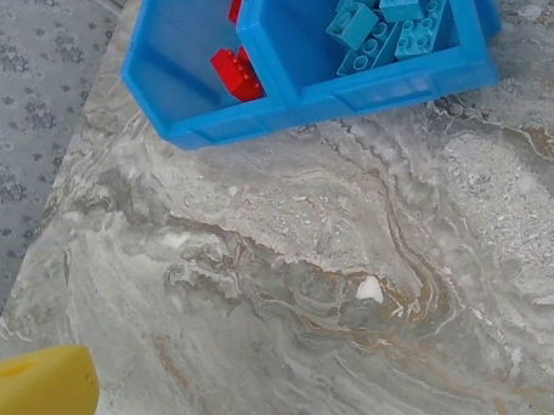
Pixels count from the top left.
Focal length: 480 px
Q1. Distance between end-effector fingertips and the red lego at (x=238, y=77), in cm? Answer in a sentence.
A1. The red lego at (x=238, y=77) lies roughly 39.8 centimetres from the fingertips.

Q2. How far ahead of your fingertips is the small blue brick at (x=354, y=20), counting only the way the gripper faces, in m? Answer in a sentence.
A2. In the gripper's forward direction, the gap from the tips to the small blue brick at (x=354, y=20) measures 0.325 metres.

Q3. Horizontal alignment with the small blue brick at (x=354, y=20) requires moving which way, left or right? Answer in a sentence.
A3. To line up with the small blue brick at (x=354, y=20), the gripper must shift right.

